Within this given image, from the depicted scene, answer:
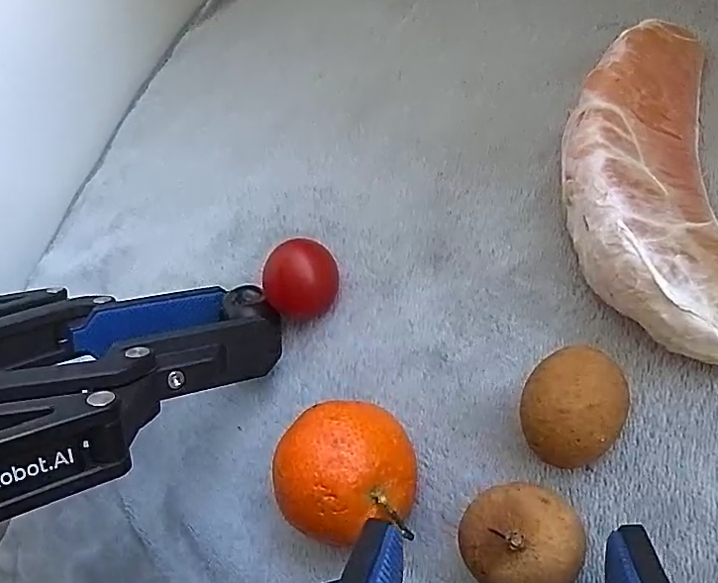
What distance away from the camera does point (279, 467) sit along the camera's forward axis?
14.4 centimetres

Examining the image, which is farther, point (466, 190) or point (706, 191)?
point (466, 190)

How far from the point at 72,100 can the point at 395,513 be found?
12.46 inches

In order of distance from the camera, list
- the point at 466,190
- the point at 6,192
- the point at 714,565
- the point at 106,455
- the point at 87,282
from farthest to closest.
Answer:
the point at 6,192, the point at 87,282, the point at 466,190, the point at 106,455, the point at 714,565

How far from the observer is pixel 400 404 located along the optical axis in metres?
0.166

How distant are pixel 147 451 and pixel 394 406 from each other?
0.106m

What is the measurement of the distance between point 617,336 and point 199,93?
25.1 cm

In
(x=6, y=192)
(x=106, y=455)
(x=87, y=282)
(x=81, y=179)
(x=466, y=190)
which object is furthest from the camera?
(x=81, y=179)

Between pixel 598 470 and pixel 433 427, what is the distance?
4.6cm

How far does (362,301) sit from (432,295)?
2.4 cm

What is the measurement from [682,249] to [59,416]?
0.143m

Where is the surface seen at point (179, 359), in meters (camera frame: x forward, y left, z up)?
(0.165, 0.050, -0.017)

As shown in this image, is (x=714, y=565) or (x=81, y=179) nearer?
(x=714, y=565)

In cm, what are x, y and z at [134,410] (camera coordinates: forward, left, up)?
(14.1, 5.6, -2.7)

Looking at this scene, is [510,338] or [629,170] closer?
[629,170]

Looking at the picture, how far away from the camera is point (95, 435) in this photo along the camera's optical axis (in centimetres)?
12.4

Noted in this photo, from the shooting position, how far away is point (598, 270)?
13.3cm

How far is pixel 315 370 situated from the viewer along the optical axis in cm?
18.7

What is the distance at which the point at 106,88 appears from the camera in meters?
0.342

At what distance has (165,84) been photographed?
33.4 cm

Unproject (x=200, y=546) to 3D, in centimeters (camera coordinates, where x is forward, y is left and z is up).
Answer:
(18.3, 5.5, -8.0)

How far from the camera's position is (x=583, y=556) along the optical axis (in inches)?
4.43

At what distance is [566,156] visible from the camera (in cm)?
14.5
